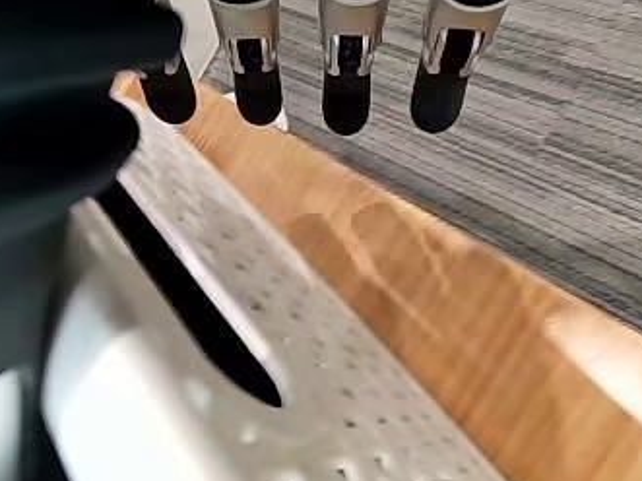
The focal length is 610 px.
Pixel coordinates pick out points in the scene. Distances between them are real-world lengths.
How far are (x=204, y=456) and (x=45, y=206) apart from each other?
2.8 centimetres

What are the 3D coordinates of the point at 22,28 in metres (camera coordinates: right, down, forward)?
(-0.023, -0.016, 0.045)

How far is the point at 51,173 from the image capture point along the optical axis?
0.051m

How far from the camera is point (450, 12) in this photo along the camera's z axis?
133 millimetres

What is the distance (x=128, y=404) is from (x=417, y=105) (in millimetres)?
161

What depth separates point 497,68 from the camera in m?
0.590

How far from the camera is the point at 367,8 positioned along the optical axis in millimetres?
141

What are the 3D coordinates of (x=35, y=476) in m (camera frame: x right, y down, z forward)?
(-0.034, 0.028, 0.073)

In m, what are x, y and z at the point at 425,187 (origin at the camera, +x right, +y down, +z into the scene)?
(0.103, -0.053, 0.604)

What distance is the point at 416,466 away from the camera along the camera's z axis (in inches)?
3.80

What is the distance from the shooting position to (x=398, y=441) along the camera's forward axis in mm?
100

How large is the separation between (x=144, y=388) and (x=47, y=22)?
0.034 metres

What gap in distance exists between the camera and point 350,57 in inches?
6.46

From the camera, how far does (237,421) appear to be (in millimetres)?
68

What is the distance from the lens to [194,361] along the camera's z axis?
0.068 meters
